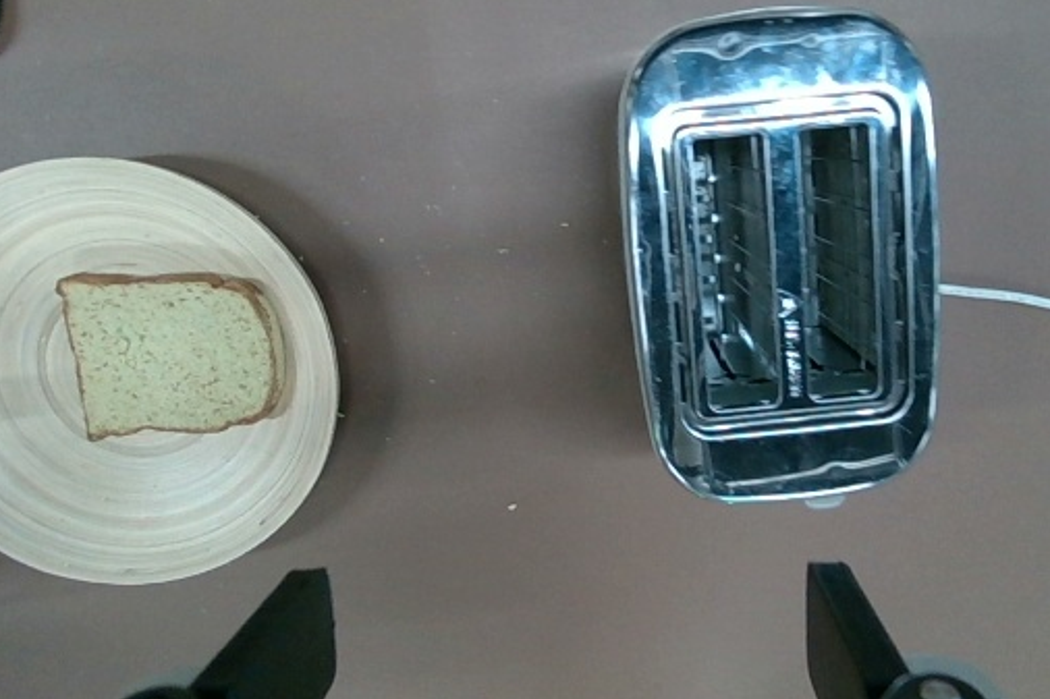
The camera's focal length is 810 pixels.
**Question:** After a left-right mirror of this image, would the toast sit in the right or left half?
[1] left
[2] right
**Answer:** 2

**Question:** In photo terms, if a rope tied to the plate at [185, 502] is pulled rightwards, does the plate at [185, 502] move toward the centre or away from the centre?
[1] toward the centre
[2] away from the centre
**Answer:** 1

